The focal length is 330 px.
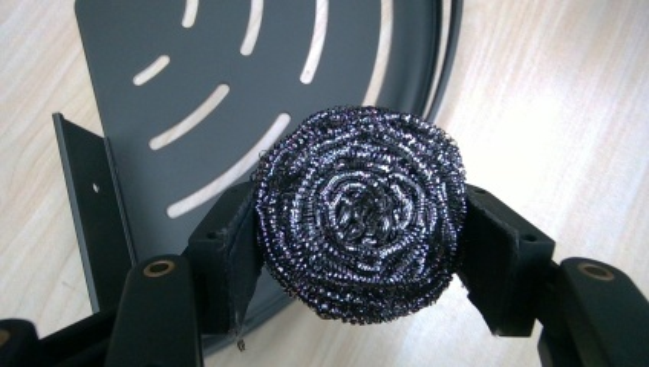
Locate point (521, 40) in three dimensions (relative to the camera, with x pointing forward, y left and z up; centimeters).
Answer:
(20.7, -12.5, 9.0)

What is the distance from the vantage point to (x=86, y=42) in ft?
0.659

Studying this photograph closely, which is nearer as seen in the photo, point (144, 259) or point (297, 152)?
point (297, 152)

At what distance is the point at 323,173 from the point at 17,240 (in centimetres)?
20.3

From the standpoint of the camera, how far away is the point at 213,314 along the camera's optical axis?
6.7 centimetres

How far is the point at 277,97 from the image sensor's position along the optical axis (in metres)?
0.197

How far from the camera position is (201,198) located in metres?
0.185

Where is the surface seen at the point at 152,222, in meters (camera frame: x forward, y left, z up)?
(0.182, 0.094, -0.022)

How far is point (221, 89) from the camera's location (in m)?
0.197

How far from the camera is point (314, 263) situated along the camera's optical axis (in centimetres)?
7.2

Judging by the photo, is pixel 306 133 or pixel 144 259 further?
pixel 144 259

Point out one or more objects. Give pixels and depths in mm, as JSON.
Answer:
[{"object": "steel wool scourer", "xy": [360, 214], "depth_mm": 70}]

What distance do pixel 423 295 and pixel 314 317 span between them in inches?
4.57

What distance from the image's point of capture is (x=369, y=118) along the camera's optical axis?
0.074 m

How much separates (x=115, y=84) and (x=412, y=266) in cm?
20.5

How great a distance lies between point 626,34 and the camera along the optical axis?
0.210 meters

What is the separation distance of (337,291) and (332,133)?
34 millimetres

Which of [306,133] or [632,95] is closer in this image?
[306,133]
